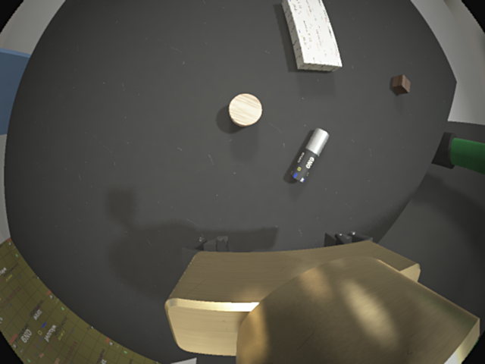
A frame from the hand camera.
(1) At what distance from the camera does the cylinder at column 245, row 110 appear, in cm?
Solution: The scene depth at the cylinder at column 245, row 110 is 17 cm.
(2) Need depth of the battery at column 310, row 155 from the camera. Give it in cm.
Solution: The scene depth at the battery at column 310, row 155 is 19 cm.
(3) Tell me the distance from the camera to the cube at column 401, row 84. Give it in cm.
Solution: Seen from the camera, the cube at column 401, row 84 lies at a depth of 16 cm.
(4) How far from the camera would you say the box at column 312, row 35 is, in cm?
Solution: The box at column 312, row 35 is at a depth of 14 cm.
